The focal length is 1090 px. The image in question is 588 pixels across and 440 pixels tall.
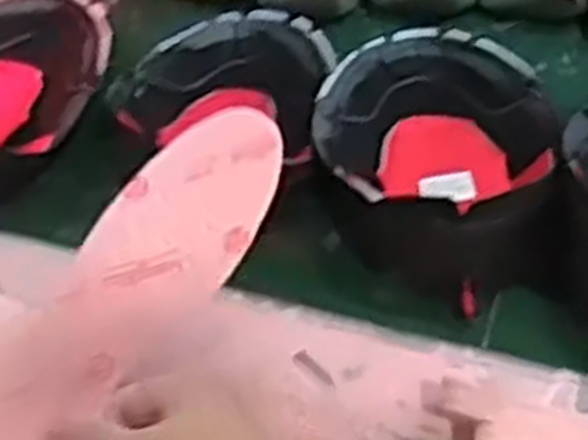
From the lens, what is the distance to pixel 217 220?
556 mm

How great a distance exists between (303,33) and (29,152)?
9.50 inches

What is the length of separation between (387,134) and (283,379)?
0.202 m

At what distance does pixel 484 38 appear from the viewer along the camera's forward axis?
0.850 meters

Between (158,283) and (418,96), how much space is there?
333 millimetres

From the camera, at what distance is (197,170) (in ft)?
1.865

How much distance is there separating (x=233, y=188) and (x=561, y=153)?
267 millimetres

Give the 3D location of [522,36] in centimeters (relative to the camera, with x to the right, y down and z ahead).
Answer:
(18.5, -14.8, 87.2)

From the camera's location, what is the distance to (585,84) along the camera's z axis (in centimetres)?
82.5

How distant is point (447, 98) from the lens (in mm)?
800

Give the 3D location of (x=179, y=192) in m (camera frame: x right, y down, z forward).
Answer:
(-0.060, -0.014, 0.570)

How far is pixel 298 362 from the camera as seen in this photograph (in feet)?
2.350

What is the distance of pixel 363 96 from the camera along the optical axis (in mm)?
818

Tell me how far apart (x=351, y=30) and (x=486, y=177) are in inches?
8.87

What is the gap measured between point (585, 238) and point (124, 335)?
11.52 inches

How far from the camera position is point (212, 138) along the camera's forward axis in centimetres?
56.8

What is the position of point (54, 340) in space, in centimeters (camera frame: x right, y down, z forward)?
(-12.2, 6.1, 56.8)

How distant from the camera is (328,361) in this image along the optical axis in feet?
2.347
